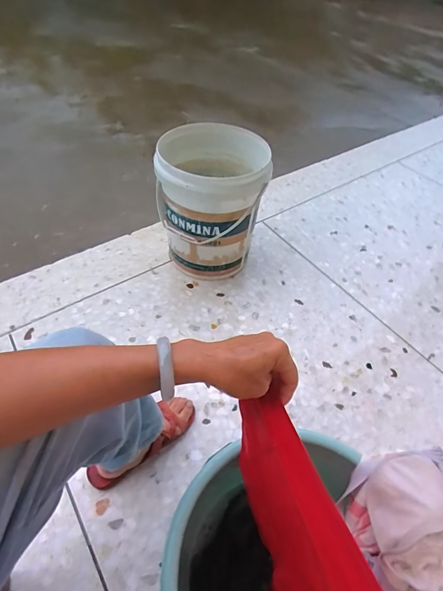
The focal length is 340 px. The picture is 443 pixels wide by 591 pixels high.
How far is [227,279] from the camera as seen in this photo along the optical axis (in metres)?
1.089

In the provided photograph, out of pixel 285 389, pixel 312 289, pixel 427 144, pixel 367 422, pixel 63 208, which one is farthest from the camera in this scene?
pixel 427 144

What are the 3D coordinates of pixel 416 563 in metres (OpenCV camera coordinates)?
(0.205, 0.283, 0.358)

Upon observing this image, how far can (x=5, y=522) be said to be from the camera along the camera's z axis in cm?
30.1

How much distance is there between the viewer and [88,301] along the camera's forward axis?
100.3 cm

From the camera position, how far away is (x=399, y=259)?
121.4 cm

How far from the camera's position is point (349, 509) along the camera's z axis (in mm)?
461

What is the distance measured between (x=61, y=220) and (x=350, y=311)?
1097 mm

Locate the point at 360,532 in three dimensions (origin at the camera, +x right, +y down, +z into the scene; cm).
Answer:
(18.1, 30.9, 44.3)

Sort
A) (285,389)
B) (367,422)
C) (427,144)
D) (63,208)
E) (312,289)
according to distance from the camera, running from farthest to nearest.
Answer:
1. (427,144)
2. (63,208)
3. (312,289)
4. (367,422)
5. (285,389)

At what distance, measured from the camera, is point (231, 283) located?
1079 millimetres

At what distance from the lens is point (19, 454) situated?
1.007 feet

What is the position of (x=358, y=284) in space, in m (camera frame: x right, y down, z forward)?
(0.451, -0.037, 1.122)

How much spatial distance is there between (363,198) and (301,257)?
0.507 m

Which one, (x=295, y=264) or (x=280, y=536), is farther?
(x=295, y=264)

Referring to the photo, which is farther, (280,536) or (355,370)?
(355,370)

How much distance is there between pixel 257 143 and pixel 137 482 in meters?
0.939

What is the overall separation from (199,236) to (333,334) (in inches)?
18.73

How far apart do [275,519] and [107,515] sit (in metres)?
0.416

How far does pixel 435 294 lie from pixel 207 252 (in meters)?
0.765

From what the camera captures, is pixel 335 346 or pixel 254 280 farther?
pixel 254 280

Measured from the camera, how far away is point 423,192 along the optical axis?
1536mm

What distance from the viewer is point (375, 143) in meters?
1.783
